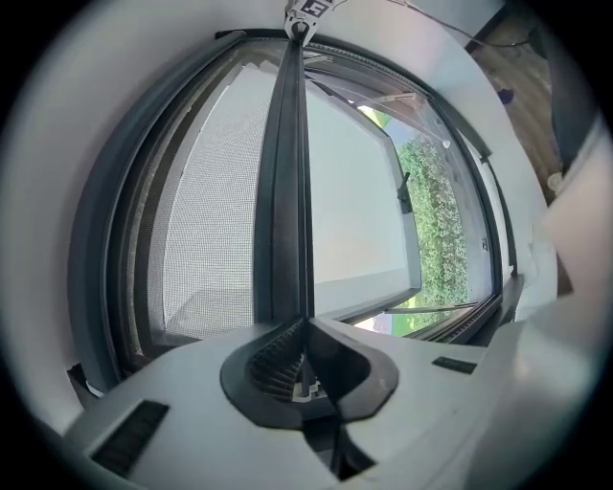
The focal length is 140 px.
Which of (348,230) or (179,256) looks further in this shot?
(348,230)

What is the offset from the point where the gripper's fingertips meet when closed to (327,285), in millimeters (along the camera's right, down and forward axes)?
(35, 37, 197)

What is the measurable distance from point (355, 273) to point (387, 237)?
0.22 metres

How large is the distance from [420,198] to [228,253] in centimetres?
417.8

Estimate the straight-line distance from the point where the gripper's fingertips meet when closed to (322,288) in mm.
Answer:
193

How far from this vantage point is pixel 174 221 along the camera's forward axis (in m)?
0.18

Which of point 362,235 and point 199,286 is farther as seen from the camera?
point 362,235

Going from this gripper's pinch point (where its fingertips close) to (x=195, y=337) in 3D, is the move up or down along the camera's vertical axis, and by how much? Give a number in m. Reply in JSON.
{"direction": "down", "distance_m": 0.080}

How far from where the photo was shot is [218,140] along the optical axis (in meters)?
0.23

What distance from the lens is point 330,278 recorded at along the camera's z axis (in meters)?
0.32

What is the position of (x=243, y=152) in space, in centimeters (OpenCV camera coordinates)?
(-12.7, -18.3, 24.7)

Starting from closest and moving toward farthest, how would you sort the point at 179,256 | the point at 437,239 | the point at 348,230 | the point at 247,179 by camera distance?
the point at 179,256, the point at 247,179, the point at 348,230, the point at 437,239

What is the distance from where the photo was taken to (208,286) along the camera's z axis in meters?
0.20

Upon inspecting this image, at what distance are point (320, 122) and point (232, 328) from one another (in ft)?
1.96

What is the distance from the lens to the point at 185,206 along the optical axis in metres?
0.19

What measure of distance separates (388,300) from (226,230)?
1.544ft

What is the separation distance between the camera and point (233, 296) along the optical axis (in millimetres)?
212

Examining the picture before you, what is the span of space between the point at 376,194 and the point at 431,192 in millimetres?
3632

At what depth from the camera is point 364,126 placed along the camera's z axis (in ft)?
1.82

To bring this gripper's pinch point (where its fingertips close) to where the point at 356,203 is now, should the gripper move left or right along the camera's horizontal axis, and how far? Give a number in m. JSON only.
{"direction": "right", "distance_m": 0.138}

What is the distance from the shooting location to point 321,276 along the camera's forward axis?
0.30 m

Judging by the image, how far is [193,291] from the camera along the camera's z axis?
0.602ft

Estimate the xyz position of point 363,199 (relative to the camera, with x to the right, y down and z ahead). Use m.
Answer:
(0.178, -0.142, 0.430)

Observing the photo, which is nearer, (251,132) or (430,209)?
(251,132)

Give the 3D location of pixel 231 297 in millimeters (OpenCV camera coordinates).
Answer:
(-123, 86, 210)

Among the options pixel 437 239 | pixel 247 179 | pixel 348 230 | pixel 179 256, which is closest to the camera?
pixel 179 256

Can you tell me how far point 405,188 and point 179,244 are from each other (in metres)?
0.77
